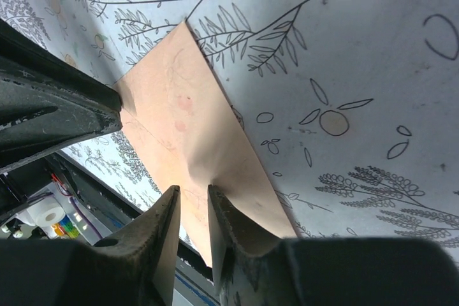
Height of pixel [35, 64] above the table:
3 cm.
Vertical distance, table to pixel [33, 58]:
3 cm.
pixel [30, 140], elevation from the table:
6 cm.
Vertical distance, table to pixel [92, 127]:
3 cm.
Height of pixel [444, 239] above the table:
0 cm.
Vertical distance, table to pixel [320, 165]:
0 cm.
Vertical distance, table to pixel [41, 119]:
5 cm.
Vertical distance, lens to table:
8 cm.
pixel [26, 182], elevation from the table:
5 cm.
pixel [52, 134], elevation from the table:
5 cm.
